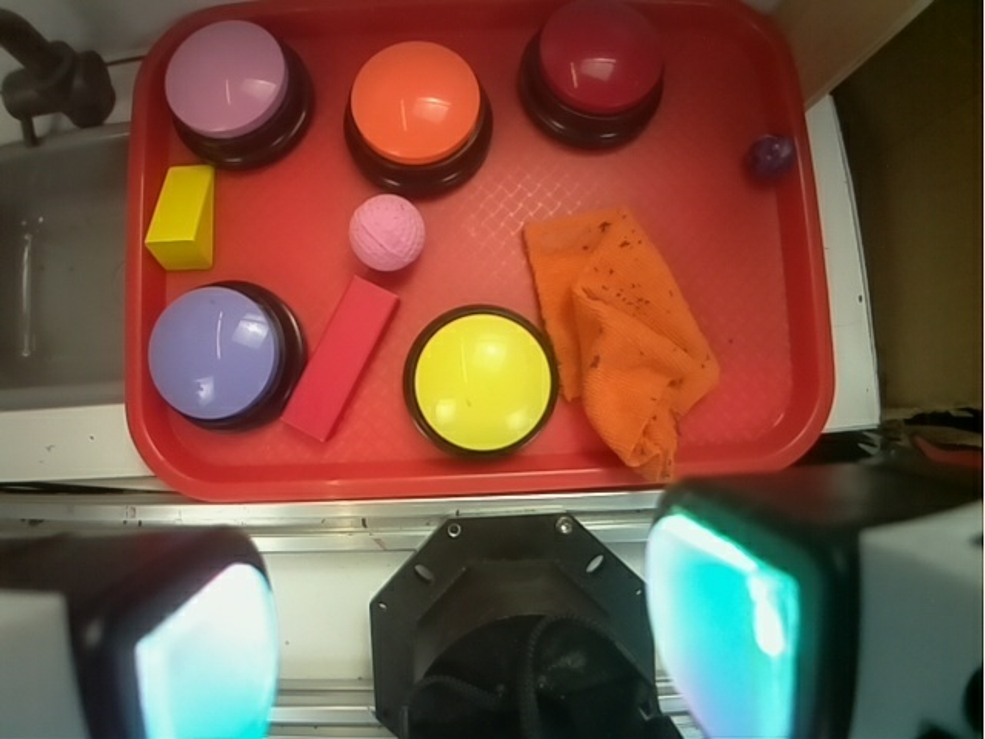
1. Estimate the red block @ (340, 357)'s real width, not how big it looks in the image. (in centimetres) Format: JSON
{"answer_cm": 3}
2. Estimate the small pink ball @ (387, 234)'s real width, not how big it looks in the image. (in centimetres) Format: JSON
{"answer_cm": 4}
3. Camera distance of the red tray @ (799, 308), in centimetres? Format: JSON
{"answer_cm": 29}
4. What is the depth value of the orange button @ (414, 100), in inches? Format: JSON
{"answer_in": 10}
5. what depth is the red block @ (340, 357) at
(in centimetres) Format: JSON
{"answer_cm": 28}
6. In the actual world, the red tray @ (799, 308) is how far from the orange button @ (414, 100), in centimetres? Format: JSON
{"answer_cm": 25}
